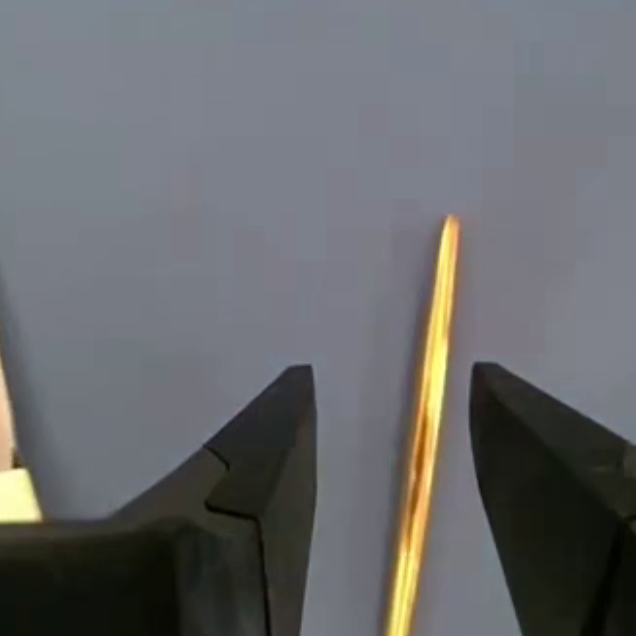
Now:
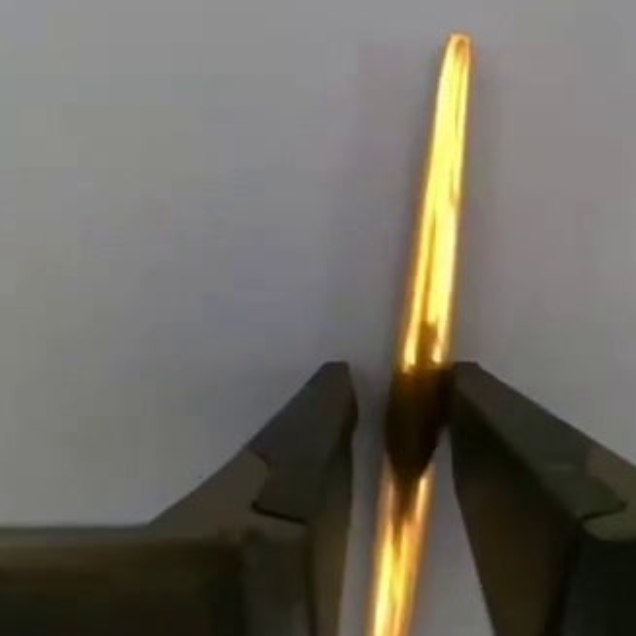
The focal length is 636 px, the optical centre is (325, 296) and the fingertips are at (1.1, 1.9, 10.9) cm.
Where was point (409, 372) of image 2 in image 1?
[413, 452]
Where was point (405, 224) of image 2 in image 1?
[414, 346]
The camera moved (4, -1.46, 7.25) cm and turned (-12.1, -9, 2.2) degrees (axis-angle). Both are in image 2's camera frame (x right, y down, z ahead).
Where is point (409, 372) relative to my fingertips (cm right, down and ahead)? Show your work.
Same point in image 1: (413, 452)
Lens distortion: small
Without the rotation = (413, 452) rotated by (12.1, 9, -2.2) degrees = (518, 312)
Shift in x = 518 - 409 = 109 px
Pixels from centre = 518 - 325 = 193 px
Depth = (focal length · move right - pixels from centre · move ahead) / shift = (636 · 4 - 193 · 7.25) / 109 = (2544 - 1399.25) / 109 = 1144.75 / 109 = 10.5 cm
Right of the camera = (x - centre x) · depth / focal length = (409 - 325) · 10.5 / 636 = 1.4 cm
Down from the camera = (y - centre y) · depth / focal length = (372 - 296) · 10.5 / 636 = 1.3 cm
Offset = (right, down, depth) - fingertips = (1.4, 1.3, 10.5) - (1.1, 1.9, 10.9) = (0.3, -0.6, -0.4) cm
If I closed now, would that point be between the fingertips? yes
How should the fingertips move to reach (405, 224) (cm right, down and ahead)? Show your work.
Same point in image 1: (414, 346)
Lens distortion: small
Without the rotation = (414, 346) rotated by (12.1, 9, -2.2) degrees = (520, 205)
Shift in x = 520 - 405 = 115 px
Pixels from centre = 520 - 325 = 195 px
Depth = (focal length · move right - pixels from centre · move ahead) / shift = (636 · 4 - 195 · 7.25) / 115 = (2544 - 1413.75) / 115 = 1130.25 / 115 = 9.8 cm
Right of the camera = (x - centre x) · depth / focal length = (405 - 325) · 9.8 / 636 = 1.2 cm
Down from the camera = (y - centre y) · depth / focal length = (224 - 296) · 9.8 / 636 = -1.1 cm
Offset = (right, down, depth) - fingertips = (1.2, -1.1, 9.8) - (1.1, 1.9, 10.9) = (0.1, -3.0, -1.1) cm
If I closed now, would that point be between the fingertips? no
